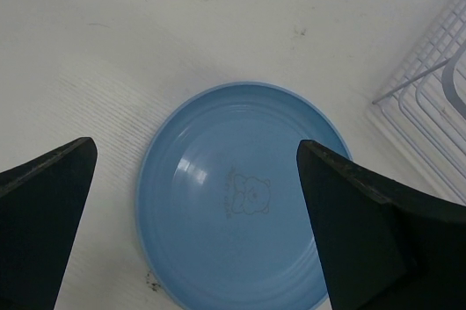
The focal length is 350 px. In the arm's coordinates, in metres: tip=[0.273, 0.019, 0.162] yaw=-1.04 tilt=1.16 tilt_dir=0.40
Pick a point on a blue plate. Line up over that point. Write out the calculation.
Blue plate: at (240, 198)
Where the gripper would land: (154, 168)
Gap right in the image ≈ 0.076 m
Gap up in the image ≈ -0.023 m
Image right, in the arm's axes = (cos(yaw), sin(yaw)) = (cos(-1.04), sin(-1.04)) = (0.506, -0.862)
Image up, in the arm's axes = (-sin(yaw), cos(yaw)) = (0.862, 0.506)
Move = gap right × image right + gap up × image up = 0.076 × (0.506, -0.862) + (-0.023) × (0.862, 0.506) = (0.019, -0.077) m
Target = tip + move = (0.273, 0.019) + (0.019, -0.077) = (0.292, -0.058) m
Length of the move = √(0.019² + (-0.077)²) = 0.079 m
Lined up to begin with (within 0.02 m)? 0.079 ≥ 0.02, so no
